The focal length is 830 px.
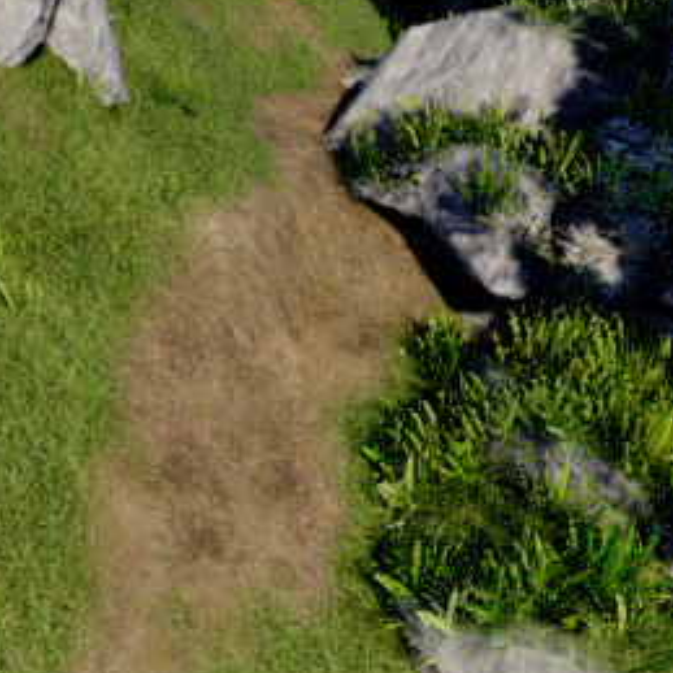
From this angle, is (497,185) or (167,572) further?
(497,185)

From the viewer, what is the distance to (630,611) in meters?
6.47

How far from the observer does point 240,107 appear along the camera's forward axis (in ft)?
33.1

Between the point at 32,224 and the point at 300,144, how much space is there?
3.99 m

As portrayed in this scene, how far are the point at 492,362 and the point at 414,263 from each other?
1932 mm

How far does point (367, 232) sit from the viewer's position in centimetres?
957

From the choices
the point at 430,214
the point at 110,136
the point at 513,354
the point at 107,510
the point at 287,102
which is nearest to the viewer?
the point at 107,510

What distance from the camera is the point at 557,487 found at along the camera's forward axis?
7318 mm

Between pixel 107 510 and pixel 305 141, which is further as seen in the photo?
pixel 305 141

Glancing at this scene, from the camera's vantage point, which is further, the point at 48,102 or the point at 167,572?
the point at 48,102

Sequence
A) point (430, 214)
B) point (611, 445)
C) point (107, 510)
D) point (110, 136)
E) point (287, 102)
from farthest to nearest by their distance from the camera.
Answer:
point (287, 102)
point (430, 214)
point (110, 136)
point (611, 445)
point (107, 510)

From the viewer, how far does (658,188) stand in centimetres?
825

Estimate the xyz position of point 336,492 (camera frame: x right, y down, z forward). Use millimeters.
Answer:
(25, 1241, 7393)

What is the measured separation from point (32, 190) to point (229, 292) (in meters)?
1.92

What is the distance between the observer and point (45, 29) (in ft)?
23.6

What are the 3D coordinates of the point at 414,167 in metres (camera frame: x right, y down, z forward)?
(0.93, -2.02, 9.49)

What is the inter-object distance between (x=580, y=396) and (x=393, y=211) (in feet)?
11.0

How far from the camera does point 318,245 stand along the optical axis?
905 cm

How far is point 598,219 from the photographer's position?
340 inches

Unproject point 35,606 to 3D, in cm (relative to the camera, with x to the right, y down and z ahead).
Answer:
(-178, 154, 544)

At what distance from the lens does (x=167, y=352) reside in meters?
7.05

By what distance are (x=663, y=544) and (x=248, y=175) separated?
5.18 m

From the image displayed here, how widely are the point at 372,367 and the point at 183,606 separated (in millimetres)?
3130
